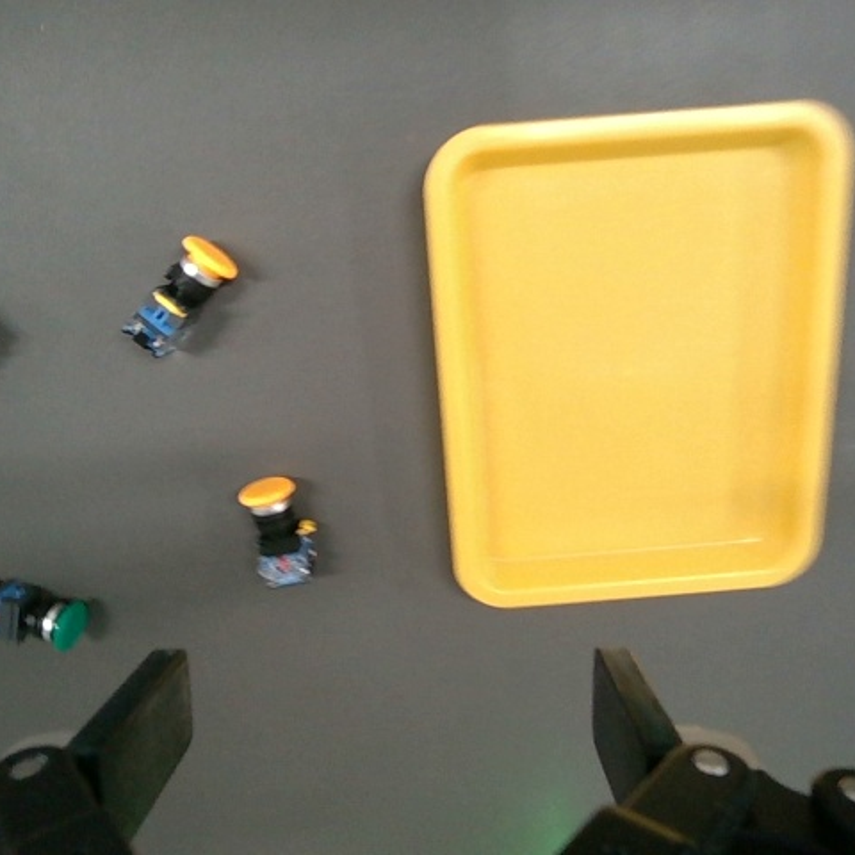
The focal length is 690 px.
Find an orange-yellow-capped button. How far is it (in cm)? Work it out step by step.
Pixel: (211, 259)
Opposite edges: (189, 237), (230, 278)
Size in the image = sqrt((230 - 189)^2 + (278 - 237)^2) = 58 px
Physical size: about 3.6 cm
Distance = focal length * physical size / size in the image = 690 * 3.6 / 58 = 42.8 cm
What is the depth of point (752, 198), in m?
0.45
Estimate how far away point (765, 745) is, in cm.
58.0
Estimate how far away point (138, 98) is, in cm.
43.7
